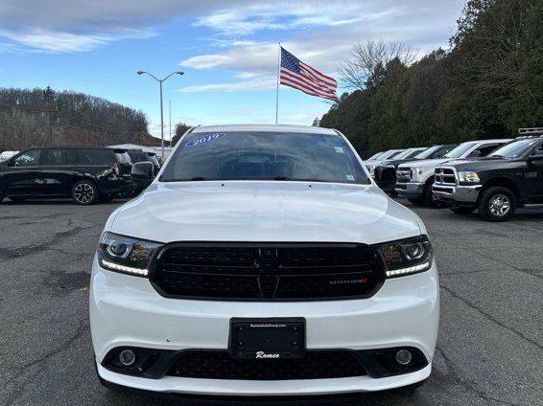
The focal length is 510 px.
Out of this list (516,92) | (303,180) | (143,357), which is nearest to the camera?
(143,357)

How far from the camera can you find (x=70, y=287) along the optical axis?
5765 millimetres

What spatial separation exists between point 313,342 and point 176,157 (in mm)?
2378

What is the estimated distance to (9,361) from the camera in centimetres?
373

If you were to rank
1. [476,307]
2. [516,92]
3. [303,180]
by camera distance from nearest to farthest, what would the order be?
[303,180], [476,307], [516,92]

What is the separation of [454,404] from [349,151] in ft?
7.35

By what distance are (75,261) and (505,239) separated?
716 cm

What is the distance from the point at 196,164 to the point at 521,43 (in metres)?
24.8

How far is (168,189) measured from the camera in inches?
143

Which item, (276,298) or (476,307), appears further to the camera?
(476,307)

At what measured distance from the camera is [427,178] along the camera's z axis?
1389 centimetres

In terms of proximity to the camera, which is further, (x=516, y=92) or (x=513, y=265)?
(x=516, y=92)

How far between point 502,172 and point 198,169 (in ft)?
29.2

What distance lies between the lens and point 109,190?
51.4 ft

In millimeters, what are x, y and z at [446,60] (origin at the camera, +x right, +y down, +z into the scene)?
(10992, -8944, 32166)

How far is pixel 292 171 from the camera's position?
4.09 meters

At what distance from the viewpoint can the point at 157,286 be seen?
2.61 meters

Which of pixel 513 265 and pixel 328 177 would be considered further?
pixel 513 265

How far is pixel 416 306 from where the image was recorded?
8.68 ft

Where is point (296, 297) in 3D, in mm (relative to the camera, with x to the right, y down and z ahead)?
(129, 480, 2598)

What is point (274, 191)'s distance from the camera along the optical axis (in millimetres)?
3424

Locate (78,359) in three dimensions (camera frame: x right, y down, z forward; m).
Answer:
(-1.42, 1.15, 3.75)

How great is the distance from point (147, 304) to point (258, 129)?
8.42ft
